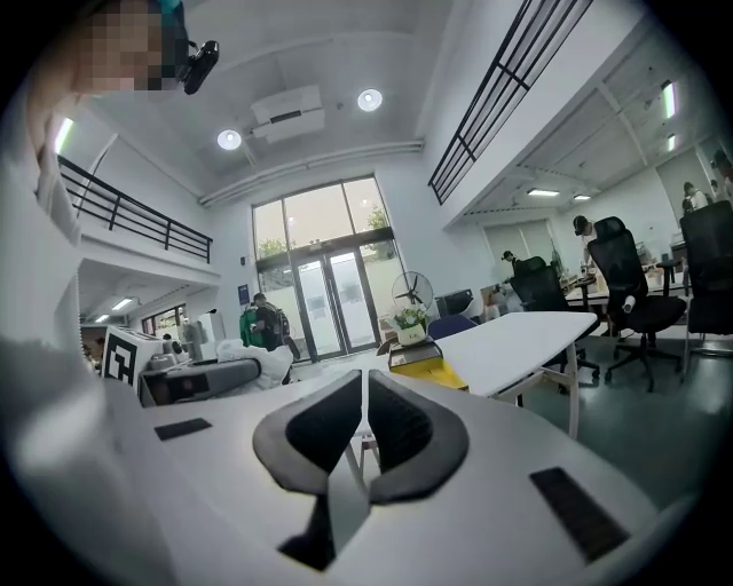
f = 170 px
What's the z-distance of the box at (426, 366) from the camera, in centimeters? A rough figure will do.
58 centimeters
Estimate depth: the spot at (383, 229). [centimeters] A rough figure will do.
406 centimeters
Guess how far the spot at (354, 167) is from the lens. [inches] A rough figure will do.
159 inches
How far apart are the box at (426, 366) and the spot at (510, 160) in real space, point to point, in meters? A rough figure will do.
2.79 meters
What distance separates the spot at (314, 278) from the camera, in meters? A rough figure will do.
3.97 meters
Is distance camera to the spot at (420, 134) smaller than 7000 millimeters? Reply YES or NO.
YES
